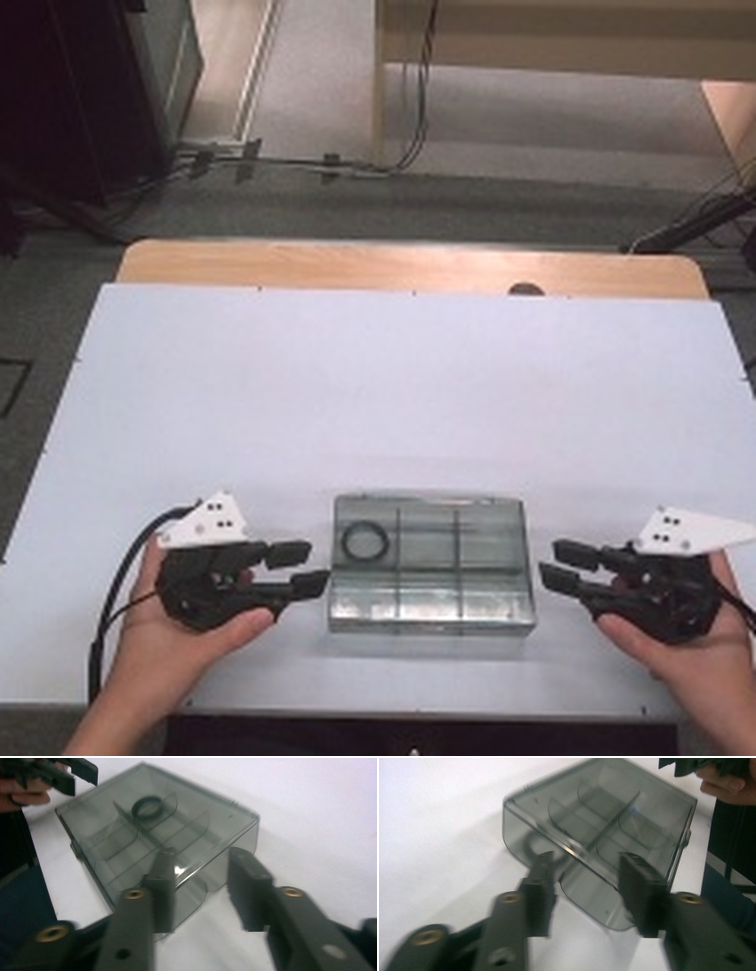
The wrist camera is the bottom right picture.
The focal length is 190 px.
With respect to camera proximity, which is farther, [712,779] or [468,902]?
[712,779]

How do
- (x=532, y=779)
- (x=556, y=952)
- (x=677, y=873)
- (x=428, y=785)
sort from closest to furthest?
(x=556, y=952) → (x=428, y=785) → (x=677, y=873) → (x=532, y=779)

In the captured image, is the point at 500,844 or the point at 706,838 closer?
the point at 500,844

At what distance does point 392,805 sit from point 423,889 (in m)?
0.089

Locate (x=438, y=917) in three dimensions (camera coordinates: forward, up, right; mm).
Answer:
(120, -34, -81)

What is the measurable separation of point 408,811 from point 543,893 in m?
0.160

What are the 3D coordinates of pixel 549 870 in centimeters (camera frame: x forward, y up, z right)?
(8.8, -0.3, -0.8)

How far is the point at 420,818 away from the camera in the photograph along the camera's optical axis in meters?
0.159

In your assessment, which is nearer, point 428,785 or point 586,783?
point 428,785

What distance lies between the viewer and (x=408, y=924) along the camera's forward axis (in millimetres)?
113

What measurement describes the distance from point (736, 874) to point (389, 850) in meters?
1.501

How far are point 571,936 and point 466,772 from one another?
207mm

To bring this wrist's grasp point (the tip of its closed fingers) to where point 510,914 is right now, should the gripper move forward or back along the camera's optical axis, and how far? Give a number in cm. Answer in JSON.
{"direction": "back", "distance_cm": 4.9}

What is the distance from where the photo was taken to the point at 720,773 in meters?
0.257

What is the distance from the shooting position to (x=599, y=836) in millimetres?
207

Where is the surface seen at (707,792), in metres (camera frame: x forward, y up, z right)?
(0.296, 0.112, 0.219)

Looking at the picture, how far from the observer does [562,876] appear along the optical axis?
6.06 inches

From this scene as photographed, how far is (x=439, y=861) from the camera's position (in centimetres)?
14.3

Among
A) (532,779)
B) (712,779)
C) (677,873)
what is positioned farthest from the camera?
(712,779)

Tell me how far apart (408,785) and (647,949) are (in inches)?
9.95

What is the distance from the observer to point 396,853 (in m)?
0.136

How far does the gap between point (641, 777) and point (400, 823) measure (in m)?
0.252

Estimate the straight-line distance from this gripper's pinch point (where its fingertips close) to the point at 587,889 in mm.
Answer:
47

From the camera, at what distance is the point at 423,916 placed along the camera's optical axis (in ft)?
0.388

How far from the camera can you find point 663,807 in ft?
0.799

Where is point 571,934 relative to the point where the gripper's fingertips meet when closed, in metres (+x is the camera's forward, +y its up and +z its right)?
(0.026, -0.044, -0.007)

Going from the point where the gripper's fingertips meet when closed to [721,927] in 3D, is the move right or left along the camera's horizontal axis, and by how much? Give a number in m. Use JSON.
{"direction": "right", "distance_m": 0.035}
